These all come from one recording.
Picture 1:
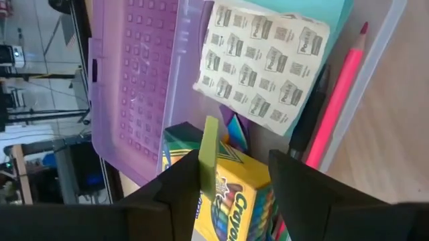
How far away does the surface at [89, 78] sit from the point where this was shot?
26.1 cm
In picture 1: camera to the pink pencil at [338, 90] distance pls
12.1 cm
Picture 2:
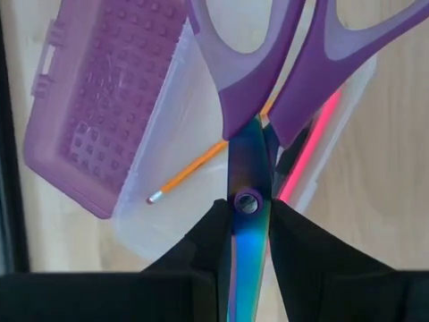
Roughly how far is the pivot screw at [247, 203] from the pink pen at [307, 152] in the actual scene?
13.6 cm
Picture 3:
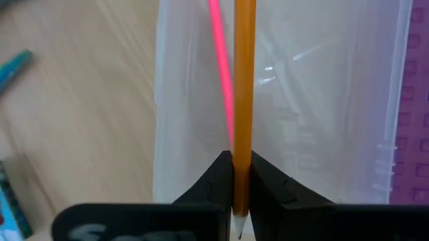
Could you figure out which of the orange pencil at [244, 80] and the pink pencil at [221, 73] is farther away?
The pink pencil
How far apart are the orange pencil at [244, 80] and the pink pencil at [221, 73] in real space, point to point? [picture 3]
8.4 cm
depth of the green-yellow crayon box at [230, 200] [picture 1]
14.2 cm
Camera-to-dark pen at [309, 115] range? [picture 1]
13.1 cm
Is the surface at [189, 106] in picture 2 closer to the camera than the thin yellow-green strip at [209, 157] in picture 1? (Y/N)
N
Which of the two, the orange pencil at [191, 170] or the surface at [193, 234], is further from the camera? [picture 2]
The orange pencil at [191, 170]
